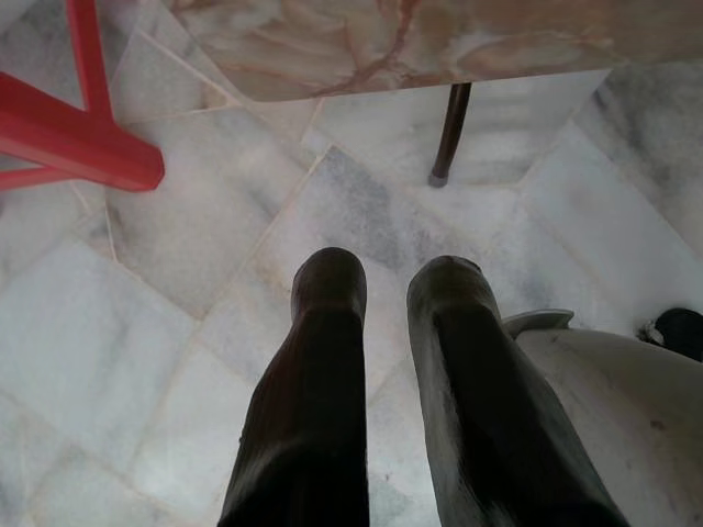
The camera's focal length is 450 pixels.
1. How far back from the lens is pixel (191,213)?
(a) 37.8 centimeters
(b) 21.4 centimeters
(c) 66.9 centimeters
(c) 66.9 centimeters
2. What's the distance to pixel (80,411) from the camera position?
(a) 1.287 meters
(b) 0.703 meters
(b) 0.703 meters
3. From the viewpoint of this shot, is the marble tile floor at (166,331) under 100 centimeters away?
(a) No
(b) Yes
(b) Yes
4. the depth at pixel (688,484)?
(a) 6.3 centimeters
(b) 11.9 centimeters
(b) 11.9 centimeters
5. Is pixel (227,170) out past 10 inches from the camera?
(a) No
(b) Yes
(b) Yes
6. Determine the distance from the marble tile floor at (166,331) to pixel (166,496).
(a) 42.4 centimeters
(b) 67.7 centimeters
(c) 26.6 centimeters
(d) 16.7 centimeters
(c) 26.6 centimeters
